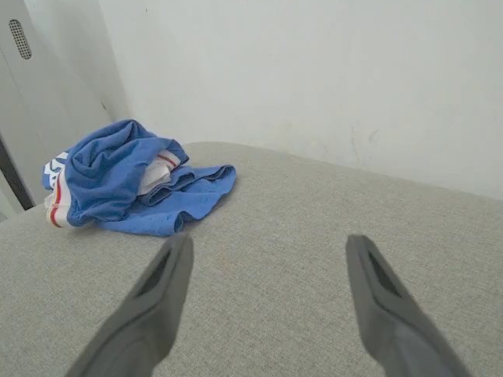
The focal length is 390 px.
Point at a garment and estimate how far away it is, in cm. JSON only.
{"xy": [122, 183], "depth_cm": 40.7}
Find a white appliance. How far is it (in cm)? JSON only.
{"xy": [15, 108], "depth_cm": 89.6}
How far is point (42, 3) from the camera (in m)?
1.182
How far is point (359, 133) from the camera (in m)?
0.655
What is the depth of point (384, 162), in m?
0.646
